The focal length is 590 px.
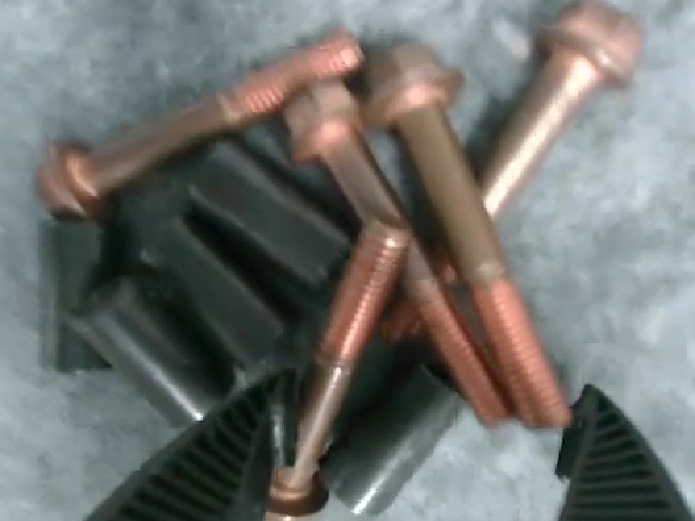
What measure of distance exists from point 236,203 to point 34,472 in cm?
8.3

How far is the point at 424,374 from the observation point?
127 millimetres

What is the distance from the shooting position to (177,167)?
0.132 metres

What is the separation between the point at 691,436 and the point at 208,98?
0.122 meters

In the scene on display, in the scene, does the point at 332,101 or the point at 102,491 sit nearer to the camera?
the point at 332,101

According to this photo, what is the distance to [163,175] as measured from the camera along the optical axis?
13.2 cm

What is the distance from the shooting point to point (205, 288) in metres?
0.127

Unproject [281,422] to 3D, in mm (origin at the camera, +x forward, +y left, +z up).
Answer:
(111, 13, -31)

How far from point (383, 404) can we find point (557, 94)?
0.240ft

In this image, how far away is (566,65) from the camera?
0.112 metres

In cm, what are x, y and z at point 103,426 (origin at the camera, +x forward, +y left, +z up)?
(13.7, 5.7, -3.9)

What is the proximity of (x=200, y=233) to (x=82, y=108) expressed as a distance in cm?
3.6

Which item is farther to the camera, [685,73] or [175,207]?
[175,207]

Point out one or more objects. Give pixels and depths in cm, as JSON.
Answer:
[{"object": "sleeves", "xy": [204, 274], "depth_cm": 12.7}]

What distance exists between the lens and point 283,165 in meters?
0.130

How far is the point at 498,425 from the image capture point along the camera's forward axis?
127 mm

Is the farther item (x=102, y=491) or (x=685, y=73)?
(x=102, y=491)

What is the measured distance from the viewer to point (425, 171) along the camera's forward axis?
4.69 inches
